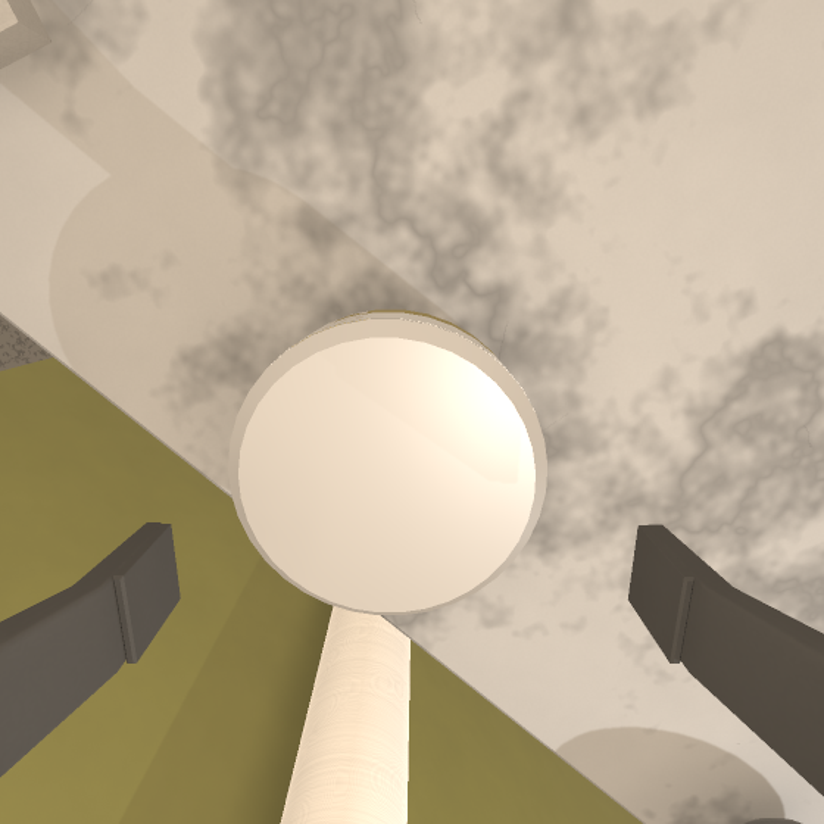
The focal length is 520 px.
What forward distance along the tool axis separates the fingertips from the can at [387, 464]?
approx. 19 mm
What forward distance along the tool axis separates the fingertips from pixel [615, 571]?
approx. 53 mm
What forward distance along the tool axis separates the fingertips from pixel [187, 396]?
approx. 56 mm
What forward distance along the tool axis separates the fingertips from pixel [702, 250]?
approx. 52 mm
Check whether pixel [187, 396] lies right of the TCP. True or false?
false
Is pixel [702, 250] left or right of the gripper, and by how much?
right: 86 mm
